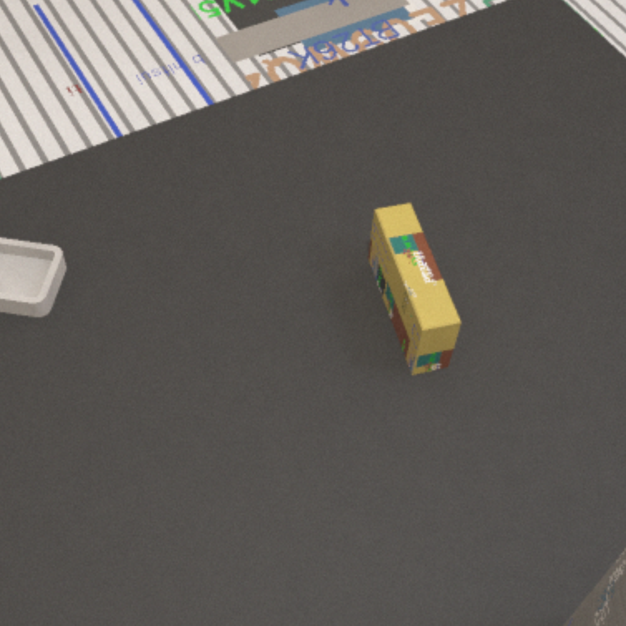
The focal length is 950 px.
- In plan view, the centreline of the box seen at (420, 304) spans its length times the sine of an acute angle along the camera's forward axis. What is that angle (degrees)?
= 75
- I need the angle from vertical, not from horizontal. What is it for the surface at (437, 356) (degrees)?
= 0
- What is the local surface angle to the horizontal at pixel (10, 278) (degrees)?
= 0
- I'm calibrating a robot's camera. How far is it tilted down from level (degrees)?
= 55
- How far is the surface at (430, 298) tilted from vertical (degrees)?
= 90
